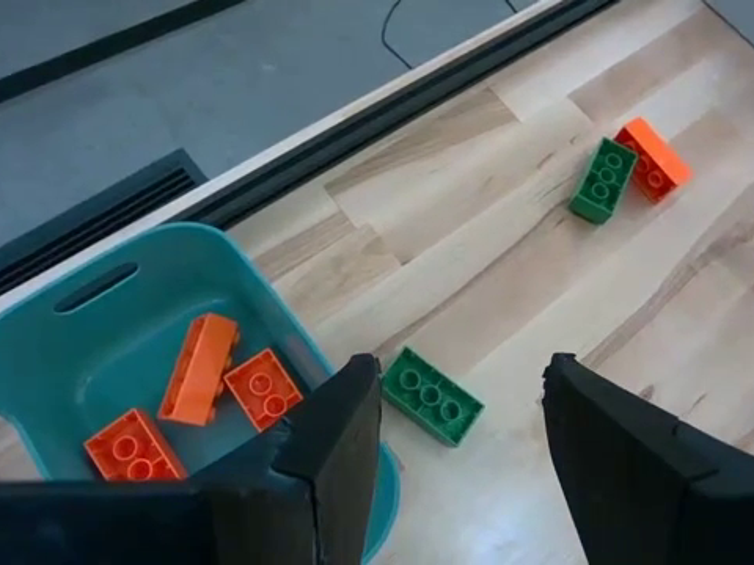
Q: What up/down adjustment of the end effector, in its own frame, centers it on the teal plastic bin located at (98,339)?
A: 7.9 centimeters down
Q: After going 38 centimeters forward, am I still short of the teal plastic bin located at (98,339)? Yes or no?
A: No
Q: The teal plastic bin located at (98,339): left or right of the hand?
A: left
